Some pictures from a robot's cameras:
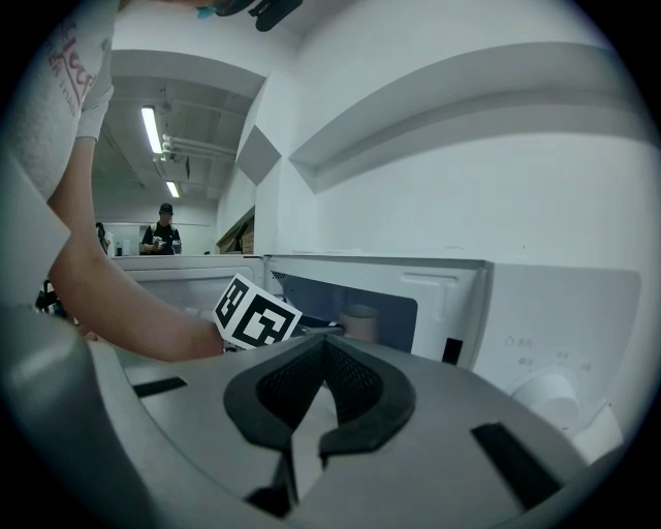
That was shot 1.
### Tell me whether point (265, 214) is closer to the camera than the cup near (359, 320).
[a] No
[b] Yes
[a]

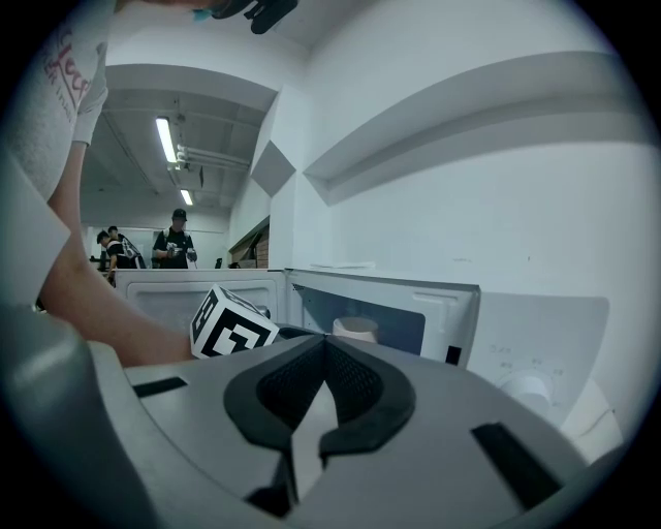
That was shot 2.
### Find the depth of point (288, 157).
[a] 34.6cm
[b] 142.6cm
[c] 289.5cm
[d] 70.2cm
[d]

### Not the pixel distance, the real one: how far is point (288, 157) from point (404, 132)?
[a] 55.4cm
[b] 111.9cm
[a]

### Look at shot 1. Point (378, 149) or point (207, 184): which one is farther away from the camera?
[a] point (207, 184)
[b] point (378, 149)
[a]

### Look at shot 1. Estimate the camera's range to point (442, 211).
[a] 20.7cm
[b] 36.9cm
[b]

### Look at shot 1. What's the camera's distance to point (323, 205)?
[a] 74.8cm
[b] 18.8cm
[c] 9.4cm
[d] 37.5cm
[a]

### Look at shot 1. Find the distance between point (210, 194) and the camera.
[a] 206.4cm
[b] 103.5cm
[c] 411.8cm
[c]

